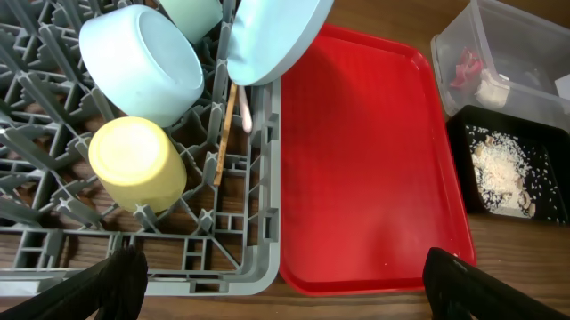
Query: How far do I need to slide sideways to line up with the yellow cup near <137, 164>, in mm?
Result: Left by 110 millimeters
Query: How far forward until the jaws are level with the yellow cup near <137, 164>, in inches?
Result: Approx. 4.8 inches
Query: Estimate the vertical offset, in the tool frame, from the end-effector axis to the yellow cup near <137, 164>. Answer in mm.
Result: Down by 25 millimeters
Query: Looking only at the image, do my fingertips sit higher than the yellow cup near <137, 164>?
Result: No
